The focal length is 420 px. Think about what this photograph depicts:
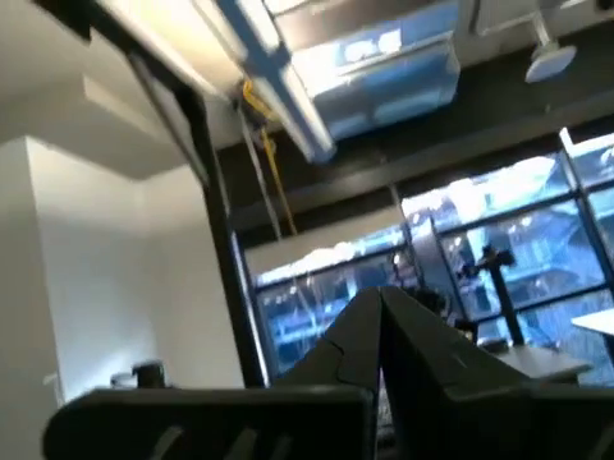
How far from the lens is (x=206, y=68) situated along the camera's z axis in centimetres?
307.5

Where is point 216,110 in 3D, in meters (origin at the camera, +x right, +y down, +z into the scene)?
(-0.743, -1.000, 3.546)

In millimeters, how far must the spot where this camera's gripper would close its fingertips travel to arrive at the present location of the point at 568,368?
1239

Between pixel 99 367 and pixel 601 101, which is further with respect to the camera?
pixel 601 101

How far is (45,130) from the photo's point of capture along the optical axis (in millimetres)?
3129

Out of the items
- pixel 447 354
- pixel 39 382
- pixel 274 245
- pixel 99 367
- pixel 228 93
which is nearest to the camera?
pixel 447 354

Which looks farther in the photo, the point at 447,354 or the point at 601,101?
the point at 601,101

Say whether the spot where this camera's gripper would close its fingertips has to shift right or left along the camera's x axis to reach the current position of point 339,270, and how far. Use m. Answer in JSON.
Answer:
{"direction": "right", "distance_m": 0.295}

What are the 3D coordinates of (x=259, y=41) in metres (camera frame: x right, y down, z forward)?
(-0.181, -0.728, 1.618)

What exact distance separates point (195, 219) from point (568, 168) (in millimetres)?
3411

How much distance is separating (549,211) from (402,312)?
13.314ft

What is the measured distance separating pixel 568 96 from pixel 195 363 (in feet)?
13.100

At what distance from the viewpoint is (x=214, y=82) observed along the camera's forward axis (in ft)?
10.580

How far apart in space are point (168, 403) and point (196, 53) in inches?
126.42

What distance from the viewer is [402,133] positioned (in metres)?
3.799

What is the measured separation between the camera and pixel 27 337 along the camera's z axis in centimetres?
271.7

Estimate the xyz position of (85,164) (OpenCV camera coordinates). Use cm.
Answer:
(-179.8, -53.7, 353.6)

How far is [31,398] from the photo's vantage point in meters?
2.617

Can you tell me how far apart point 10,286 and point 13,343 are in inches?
14.17

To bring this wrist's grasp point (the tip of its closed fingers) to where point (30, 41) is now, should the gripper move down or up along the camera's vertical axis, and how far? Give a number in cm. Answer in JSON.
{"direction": "up", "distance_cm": 116.4}

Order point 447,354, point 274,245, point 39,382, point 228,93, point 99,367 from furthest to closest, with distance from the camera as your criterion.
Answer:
point 274,245 → point 228,93 → point 99,367 → point 39,382 → point 447,354

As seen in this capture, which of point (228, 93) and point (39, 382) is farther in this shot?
point (228, 93)

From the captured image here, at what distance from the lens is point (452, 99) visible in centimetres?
374.1

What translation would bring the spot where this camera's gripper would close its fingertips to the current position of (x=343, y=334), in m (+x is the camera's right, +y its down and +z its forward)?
(-0.014, 0.000, -0.032)

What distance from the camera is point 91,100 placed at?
9.958 feet

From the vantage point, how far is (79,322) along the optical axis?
9.717 feet

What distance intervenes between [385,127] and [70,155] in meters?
2.659
